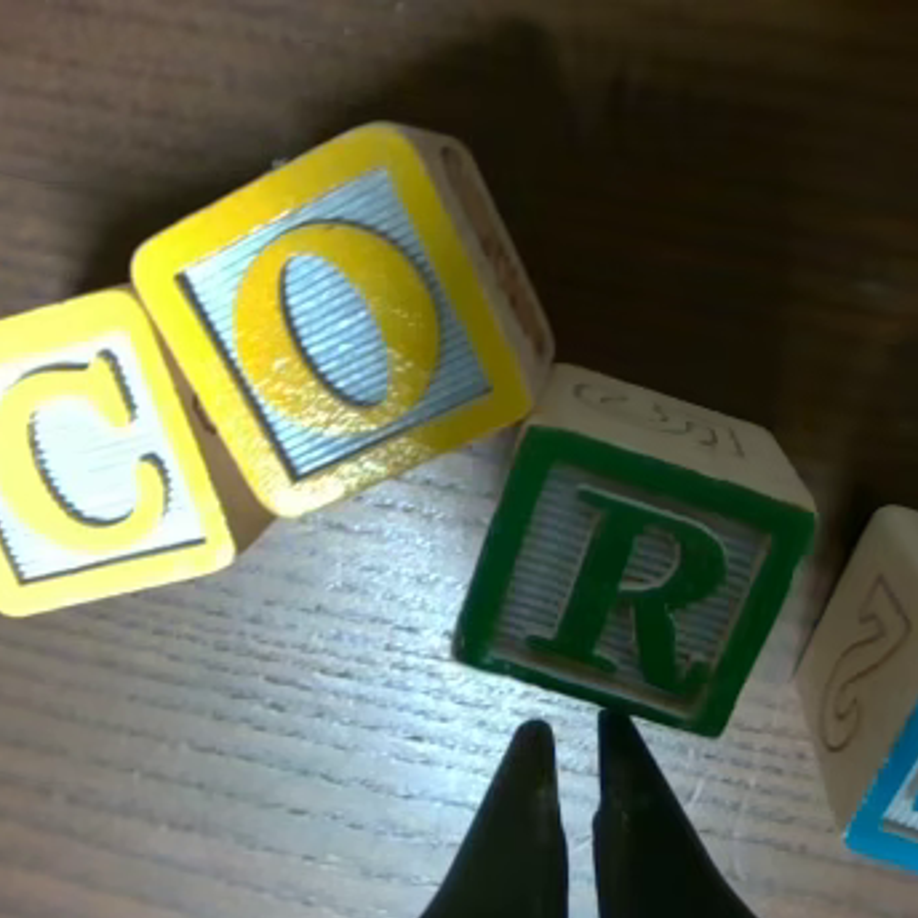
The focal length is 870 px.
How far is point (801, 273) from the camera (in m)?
0.10
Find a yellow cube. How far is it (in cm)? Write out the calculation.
Pixel: (334, 292)
Endpoints: (276, 169), (421, 460)
Size in pixels = √((421 − 276)² + (460 − 169)²) = 325 px
Real size ≈ 3.0 cm
Distance from the camera = focal length × real size / size in pixels = 870 × 3.0 / 325 = 8.0 cm
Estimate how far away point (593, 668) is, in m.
0.09
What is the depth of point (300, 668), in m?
0.13
